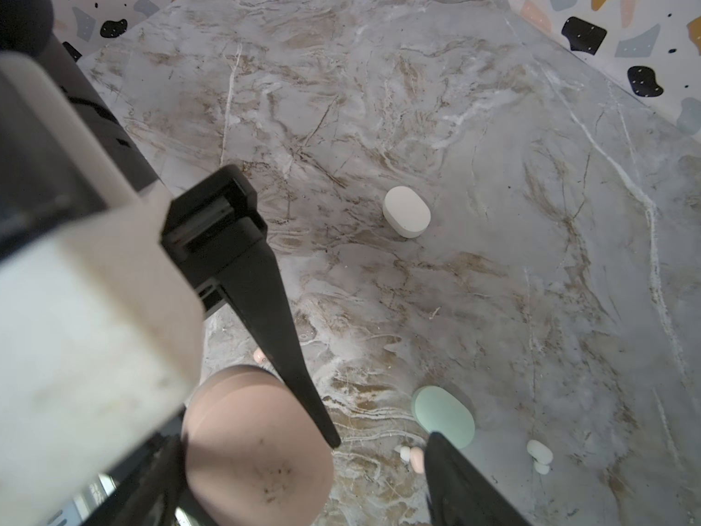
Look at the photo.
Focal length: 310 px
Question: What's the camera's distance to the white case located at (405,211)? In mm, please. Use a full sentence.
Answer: Along the camera's viewing axis, the white case located at (405,211) is 359mm out.

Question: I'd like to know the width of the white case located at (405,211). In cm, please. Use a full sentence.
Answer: To fit around the white case located at (405,211), the fingers should spread 5.9cm.

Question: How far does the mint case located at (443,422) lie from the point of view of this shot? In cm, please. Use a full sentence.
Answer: The mint case located at (443,422) appears at a camera distance of 29.6cm.

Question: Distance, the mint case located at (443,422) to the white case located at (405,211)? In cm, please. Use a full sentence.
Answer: As the crow flies, the mint case located at (443,422) to the white case located at (405,211) is 21.1cm.

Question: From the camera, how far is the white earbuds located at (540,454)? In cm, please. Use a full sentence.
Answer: Seen from the camera, the white earbuds located at (540,454) lies at a depth of 29.6cm.

